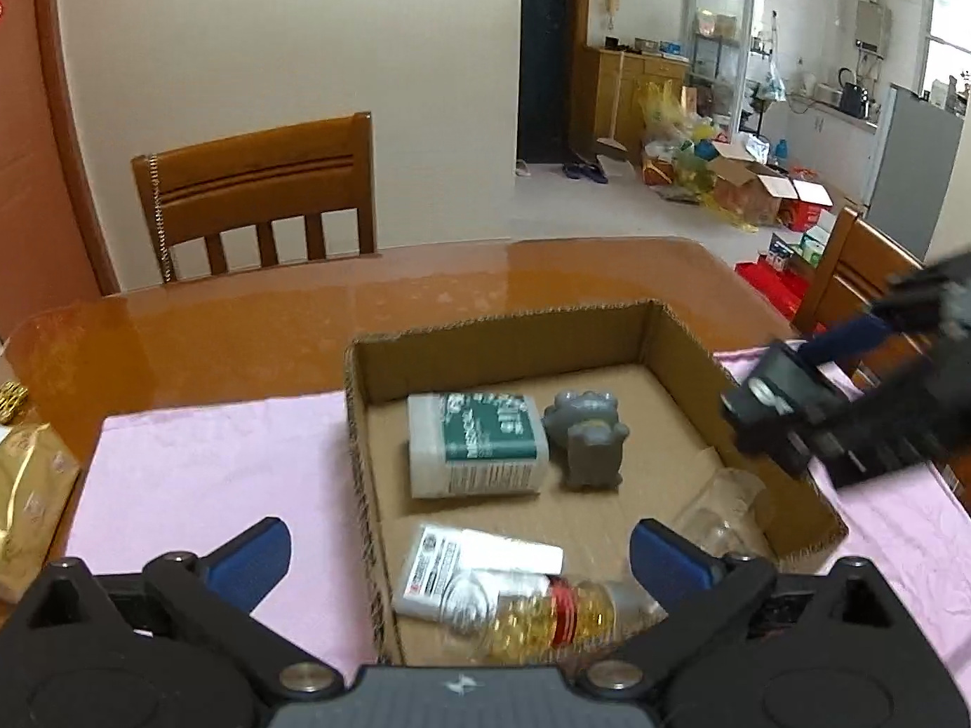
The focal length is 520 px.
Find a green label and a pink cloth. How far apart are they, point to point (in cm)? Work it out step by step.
Green label: pixel (484, 426), depth ≈ 31.4 cm
Pink cloth: pixel (901, 515), depth ≈ 30.6 cm
Difference across the image ≈ 35.5 cm
Depth difference = 31.4 − 30.6 = 0.8 cm
Straight-line distance = √(difference across the image² + depth difference²) = √(35.5² + 0.8²) = 35.5 cm
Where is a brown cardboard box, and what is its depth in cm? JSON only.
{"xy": [635, 353], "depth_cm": 42.9}
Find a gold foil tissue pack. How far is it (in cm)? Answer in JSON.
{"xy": [19, 473], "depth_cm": 27.3}
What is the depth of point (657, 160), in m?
3.223
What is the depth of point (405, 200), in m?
2.023
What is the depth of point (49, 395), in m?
0.417
